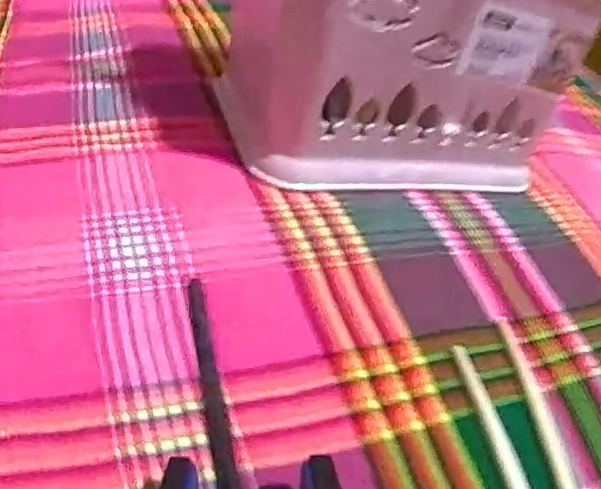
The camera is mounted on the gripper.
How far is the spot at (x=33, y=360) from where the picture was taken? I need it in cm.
Approximately 14 cm.
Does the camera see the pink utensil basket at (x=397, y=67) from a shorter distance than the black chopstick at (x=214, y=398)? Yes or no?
no
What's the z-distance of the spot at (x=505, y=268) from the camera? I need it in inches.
8 in, roughly.
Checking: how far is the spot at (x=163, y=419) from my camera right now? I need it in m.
The spot at (x=163, y=419) sits about 0.13 m away.
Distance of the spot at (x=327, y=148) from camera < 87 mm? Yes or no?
no
